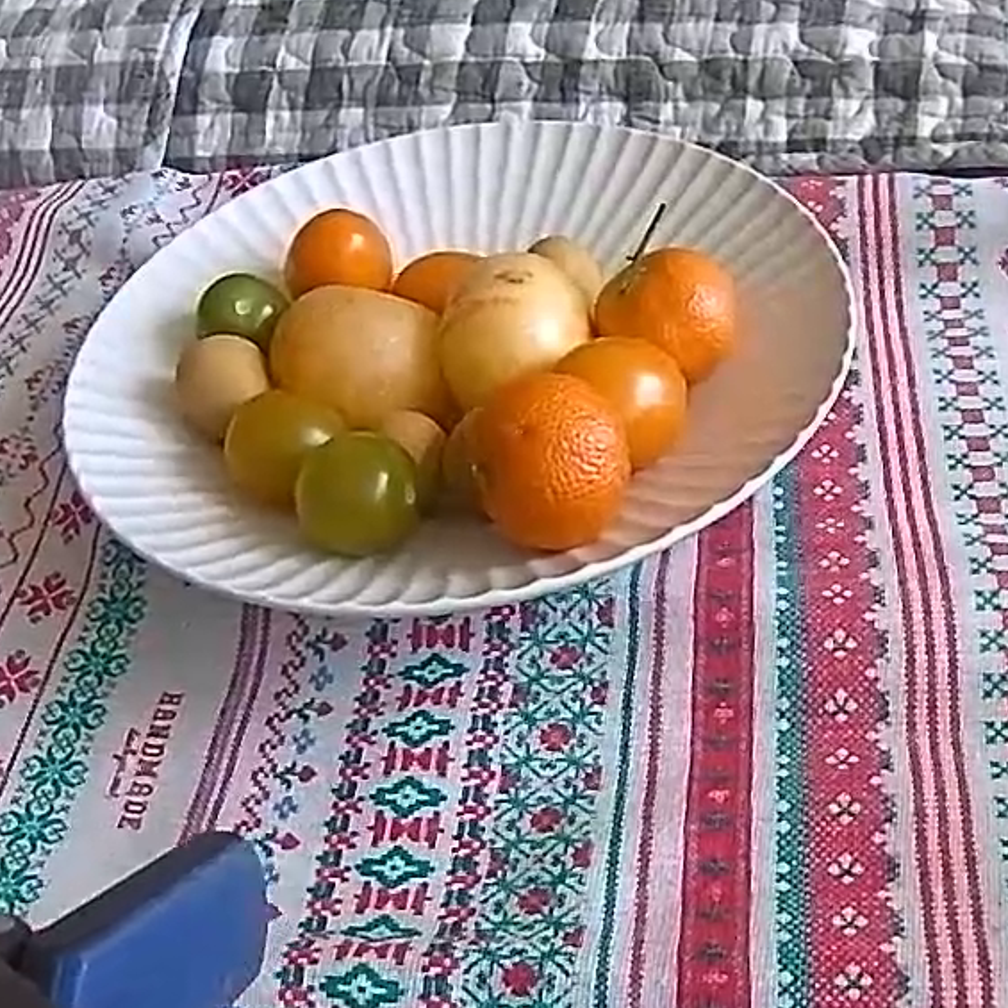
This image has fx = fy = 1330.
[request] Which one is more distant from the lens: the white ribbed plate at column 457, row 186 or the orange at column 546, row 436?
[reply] white ribbed plate
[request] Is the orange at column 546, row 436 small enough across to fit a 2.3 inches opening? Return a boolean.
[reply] True
